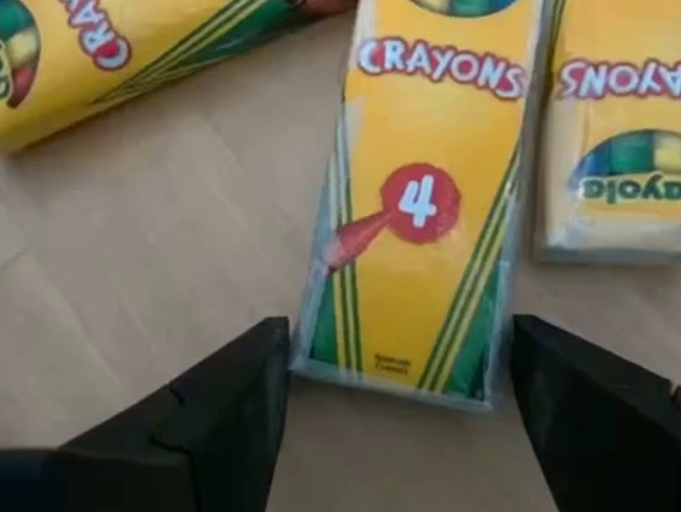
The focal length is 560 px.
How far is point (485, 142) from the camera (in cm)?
9.8
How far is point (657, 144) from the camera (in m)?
0.097
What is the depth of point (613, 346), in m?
0.104
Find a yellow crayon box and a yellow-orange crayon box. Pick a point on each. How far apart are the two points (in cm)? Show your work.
Yellow crayon box: at (640, 163), depth ≈ 9.7 cm
Yellow-orange crayon box: at (420, 213), depth ≈ 9.5 cm
Offset in the image plane ≈ 4.0 cm
Depth offset = 9.7 − 9.5 = 0.2 cm
Distance = √(offset in the image plane² + depth offset²) = √(4.0² + 0.2²) = 4.0 cm
